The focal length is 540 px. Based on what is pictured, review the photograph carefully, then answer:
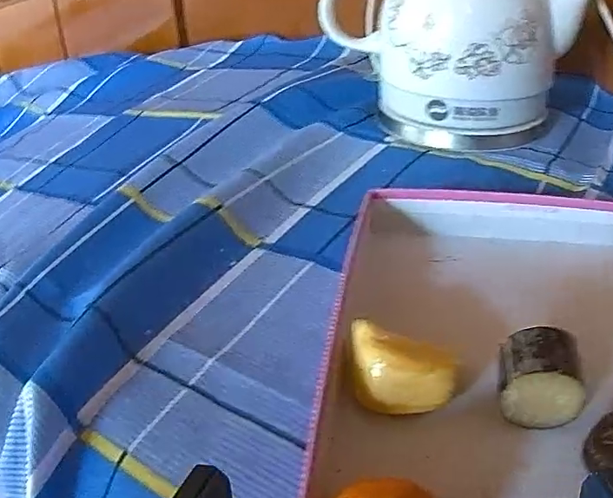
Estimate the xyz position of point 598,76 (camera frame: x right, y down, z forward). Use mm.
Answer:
(306, -200, 500)

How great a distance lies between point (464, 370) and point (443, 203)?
11.0cm

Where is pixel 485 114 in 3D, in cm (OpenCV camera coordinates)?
(13.6, -10.8, 39.4)

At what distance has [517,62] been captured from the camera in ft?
1.207

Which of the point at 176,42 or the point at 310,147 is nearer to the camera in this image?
the point at 310,147

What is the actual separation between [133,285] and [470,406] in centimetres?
18.3

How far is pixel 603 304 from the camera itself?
24.9cm

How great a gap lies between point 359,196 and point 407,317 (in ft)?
0.420

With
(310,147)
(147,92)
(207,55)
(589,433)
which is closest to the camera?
(589,433)

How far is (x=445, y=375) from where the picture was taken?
0.665 feet

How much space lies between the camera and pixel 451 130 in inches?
16.08

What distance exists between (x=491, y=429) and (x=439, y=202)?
0.472 ft

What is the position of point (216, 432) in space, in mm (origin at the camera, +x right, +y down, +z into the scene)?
(-40, 77, 218)

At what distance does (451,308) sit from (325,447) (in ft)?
0.356

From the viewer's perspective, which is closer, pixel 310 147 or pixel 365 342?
pixel 365 342

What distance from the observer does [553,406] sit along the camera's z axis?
186 millimetres

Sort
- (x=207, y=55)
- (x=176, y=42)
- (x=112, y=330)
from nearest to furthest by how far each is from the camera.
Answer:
1. (x=112, y=330)
2. (x=207, y=55)
3. (x=176, y=42)

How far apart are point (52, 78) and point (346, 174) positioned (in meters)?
0.591

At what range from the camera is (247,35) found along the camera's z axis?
29.41 inches

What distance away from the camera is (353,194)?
1.212 ft

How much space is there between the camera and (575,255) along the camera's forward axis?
11.14 inches

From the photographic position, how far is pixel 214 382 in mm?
243

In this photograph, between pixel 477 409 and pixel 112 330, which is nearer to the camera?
pixel 477 409
